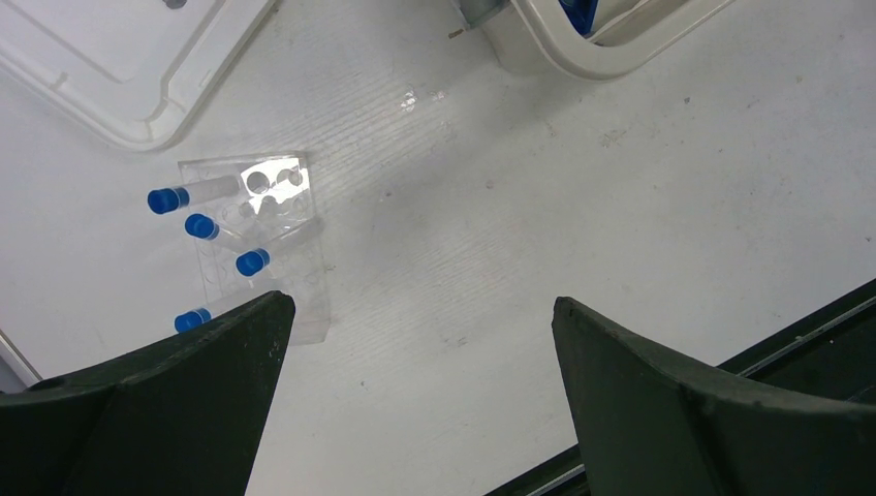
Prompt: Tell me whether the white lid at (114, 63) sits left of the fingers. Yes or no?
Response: yes

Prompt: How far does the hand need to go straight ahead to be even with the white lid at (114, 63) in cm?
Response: 20.0 centimetres

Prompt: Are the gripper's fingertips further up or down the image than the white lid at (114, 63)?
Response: down

